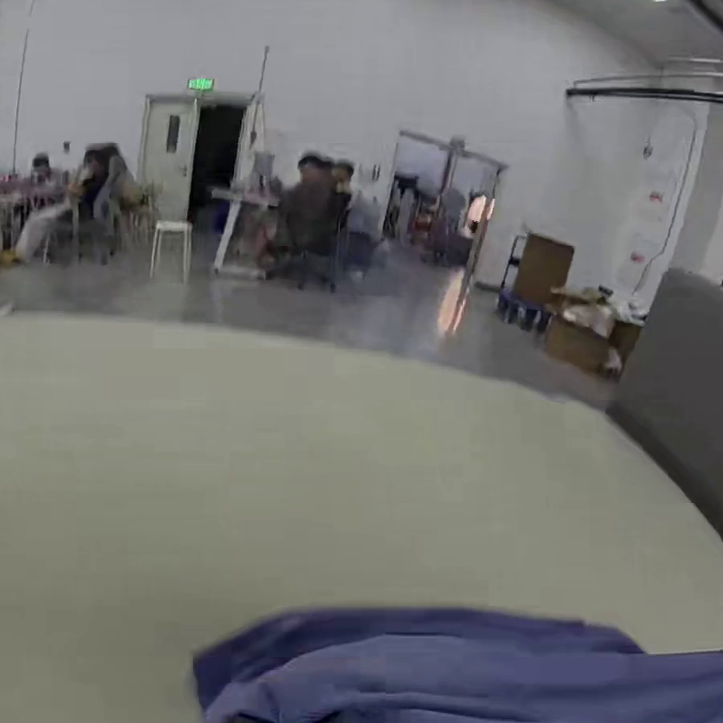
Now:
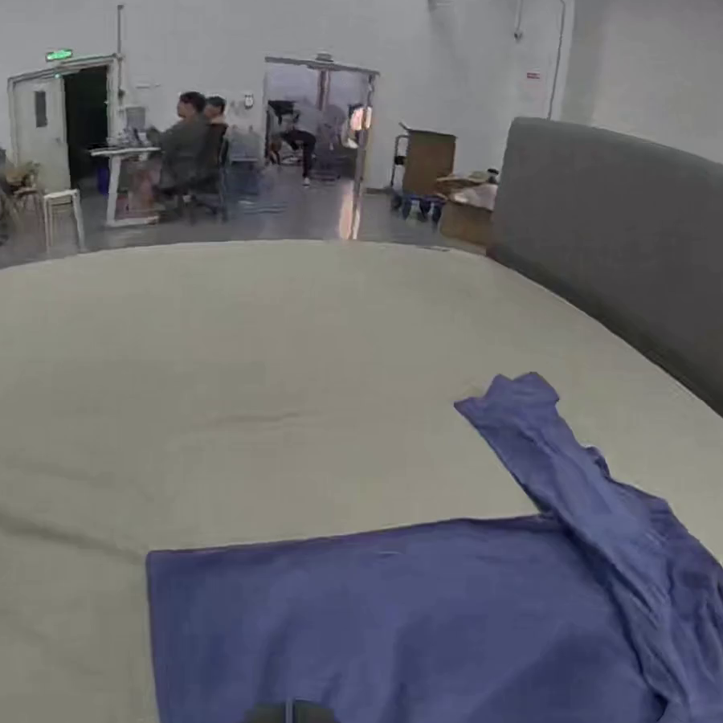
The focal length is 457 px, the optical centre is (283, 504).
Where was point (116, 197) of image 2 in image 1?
[228, 242]
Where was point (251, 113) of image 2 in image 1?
[377, 183]
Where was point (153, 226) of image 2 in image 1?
[259, 282]
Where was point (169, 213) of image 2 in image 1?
[278, 270]
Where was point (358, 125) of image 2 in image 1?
[478, 215]
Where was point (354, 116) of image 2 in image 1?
[475, 204]
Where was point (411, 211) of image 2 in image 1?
[517, 317]
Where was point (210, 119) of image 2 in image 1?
[336, 184]
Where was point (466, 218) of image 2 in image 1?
[571, 336]
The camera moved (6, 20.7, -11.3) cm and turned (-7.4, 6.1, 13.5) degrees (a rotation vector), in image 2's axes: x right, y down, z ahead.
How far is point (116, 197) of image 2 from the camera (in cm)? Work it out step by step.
In image 1: (228, 242)
Lens distortion: too large to triangulate
Estimated depth ≈ 332.1 cm
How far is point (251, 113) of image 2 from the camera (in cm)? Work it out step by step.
In image 1: (377, 183)
Lens distortion: too large to triangulate
Estimated depth ≈ 488.3 cm
